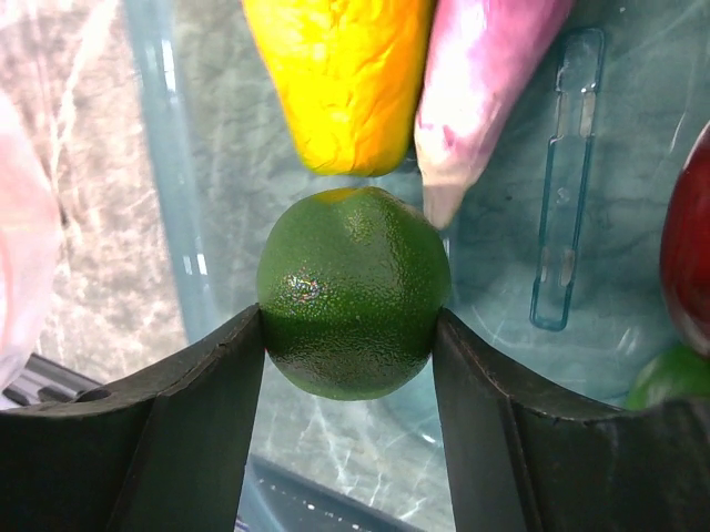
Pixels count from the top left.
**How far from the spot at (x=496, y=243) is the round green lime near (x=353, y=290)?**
roughly 8.5 centimeters

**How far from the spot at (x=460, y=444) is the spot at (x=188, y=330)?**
roughly 27.4 centimeters

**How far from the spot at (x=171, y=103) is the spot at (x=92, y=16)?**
roughly 8.1 centimeters

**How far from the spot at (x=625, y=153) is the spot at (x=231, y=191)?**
roughly 19.7 centimeters

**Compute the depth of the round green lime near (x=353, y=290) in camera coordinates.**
roughly 12.0 centimeters

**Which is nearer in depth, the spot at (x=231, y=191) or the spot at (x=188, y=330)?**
the spot at (x=231, y=191)

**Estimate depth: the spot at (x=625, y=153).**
roughly 14.8 centimeters

